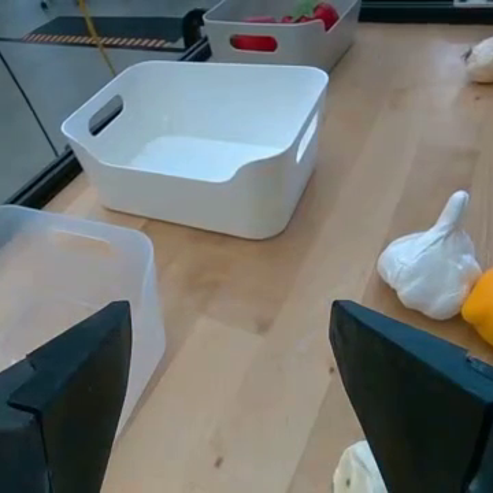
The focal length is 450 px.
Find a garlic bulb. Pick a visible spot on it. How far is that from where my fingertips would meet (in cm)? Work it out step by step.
Where the fingertips would meet: pixel (230, 328), depth: about 11.0 cm
Garlic bulb: pixel (427, 264), depth: about 25.9 cm
Ahead = object depth - fingertip depth = 25.9 - 11.0 = 14.9 cm
Right of the fingertips: about 13.0 cm
Down from the fingertips: about -1.1 cm
Distance = sqrt(ahead^2 + right^2 + down^2) = sqrt(14.9^2 + 13.0^2 + (-1.1)^2) = 19.8 cm
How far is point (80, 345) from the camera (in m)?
0.080
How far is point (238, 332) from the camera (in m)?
0.293
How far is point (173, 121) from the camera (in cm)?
46.4
